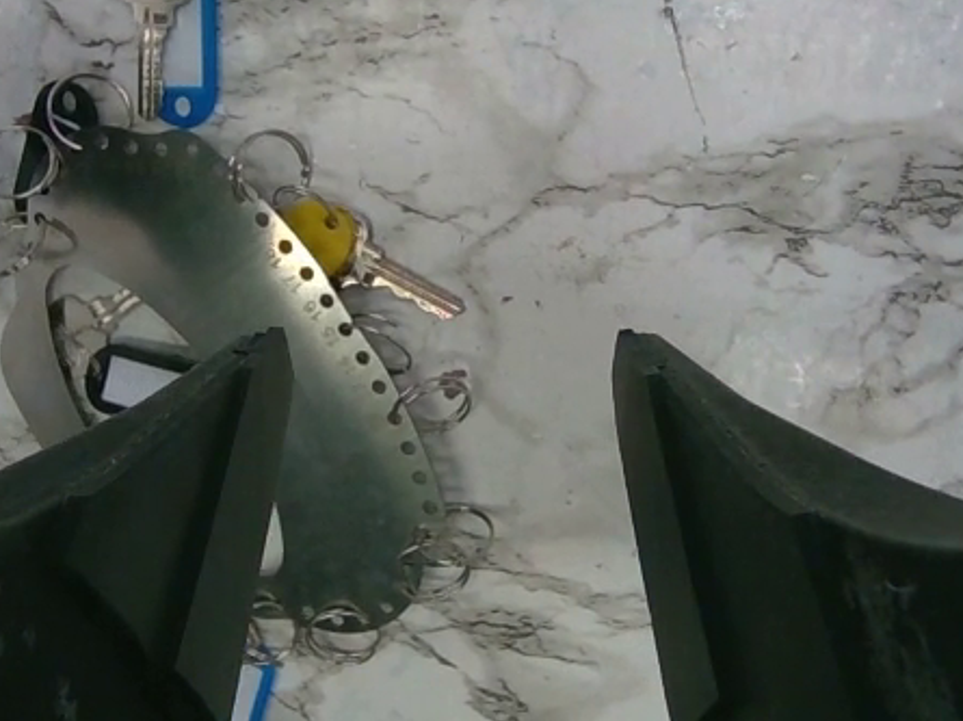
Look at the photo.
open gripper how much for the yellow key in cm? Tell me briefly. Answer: I'd say 1.6cm.
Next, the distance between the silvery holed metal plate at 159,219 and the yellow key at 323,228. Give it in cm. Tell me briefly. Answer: Best guess: 5.0cm.
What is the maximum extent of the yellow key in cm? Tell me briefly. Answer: Around 2.3cm, longest side.
